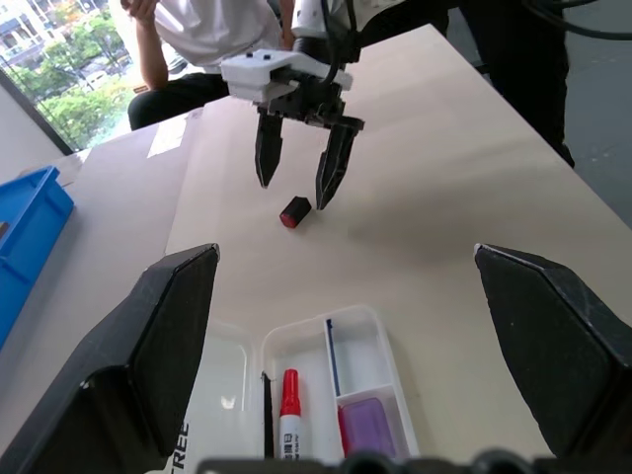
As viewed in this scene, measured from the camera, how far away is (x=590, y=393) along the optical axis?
0.208ft

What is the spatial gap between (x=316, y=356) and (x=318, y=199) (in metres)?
0.139

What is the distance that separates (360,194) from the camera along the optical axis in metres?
0.380

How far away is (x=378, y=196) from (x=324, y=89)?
0.380 feet

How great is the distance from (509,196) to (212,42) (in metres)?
0.957

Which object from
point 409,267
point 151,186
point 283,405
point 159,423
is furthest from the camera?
point 151,186

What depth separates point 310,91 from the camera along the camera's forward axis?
30.0cm

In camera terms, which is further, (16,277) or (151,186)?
(151,186)

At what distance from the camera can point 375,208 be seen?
0.359 m

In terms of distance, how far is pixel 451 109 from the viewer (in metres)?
0.430

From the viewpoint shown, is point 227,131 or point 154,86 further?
point 154,86

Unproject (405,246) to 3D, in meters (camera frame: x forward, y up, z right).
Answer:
(0.317, -0.006, 0.073)

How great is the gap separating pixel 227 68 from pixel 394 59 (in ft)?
1.172

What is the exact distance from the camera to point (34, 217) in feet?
1.600

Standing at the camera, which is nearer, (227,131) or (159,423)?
(159,423)

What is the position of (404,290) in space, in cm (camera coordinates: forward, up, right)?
(28.8, -3.8, 6.5)

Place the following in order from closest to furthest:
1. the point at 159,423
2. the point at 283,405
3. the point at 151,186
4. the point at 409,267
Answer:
the point at 159,423, the point at 283,405, the point at 409,267, the point at 151,186

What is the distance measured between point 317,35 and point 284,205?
170mm

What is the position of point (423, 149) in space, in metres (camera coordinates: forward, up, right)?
(0.396, 0.092, 0.109)

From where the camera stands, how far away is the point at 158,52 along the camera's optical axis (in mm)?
951

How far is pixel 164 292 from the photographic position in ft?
0.231

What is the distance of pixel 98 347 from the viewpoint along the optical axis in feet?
0.201

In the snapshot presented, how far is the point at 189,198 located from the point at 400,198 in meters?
0.265
